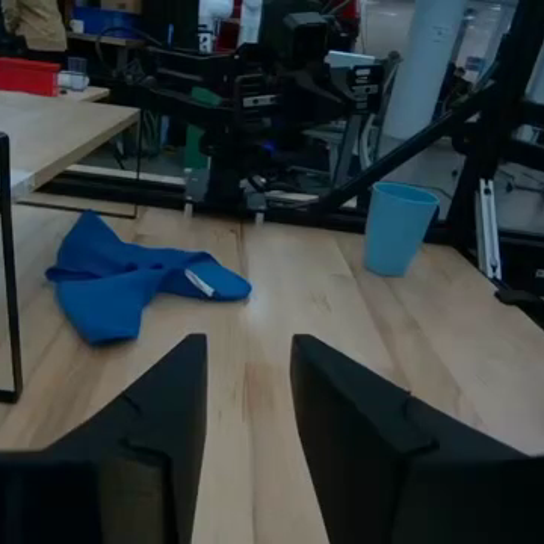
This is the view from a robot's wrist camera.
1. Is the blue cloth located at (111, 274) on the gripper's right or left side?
Left
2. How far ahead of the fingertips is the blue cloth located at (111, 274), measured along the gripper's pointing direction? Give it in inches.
Roughly 14.5 in
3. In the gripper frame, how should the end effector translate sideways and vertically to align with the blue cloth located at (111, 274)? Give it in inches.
Left 4.5 in, down 4.3 in
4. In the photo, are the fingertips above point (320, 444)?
Yes
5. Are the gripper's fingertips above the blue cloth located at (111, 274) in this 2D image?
No
